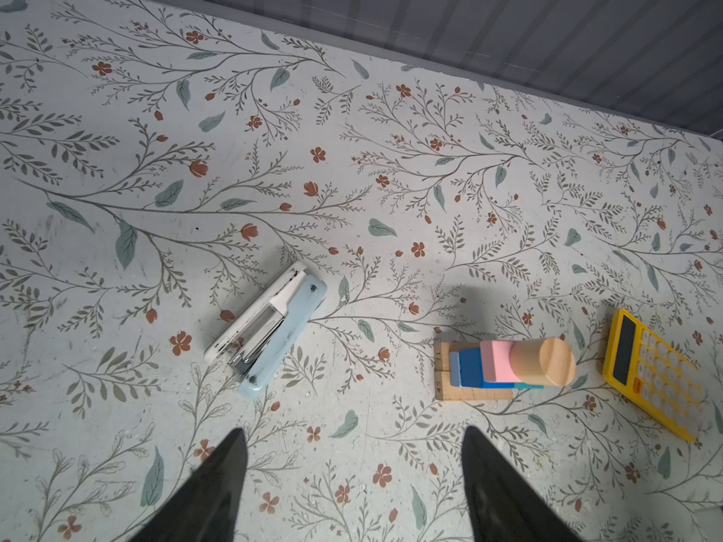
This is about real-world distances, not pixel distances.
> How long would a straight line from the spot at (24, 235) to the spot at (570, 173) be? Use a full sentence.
Going straight from the spot at (24, 235) to the spot at (570, 173) covers 591 millimetres.
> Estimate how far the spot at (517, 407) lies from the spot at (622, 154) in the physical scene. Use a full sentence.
The spot at (517, 407) lies at a distance from the spot at (622, 154) of about 404 millimetres.
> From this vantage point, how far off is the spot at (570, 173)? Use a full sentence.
The spot at (570, 173) sits 424 millimetres from the camera.
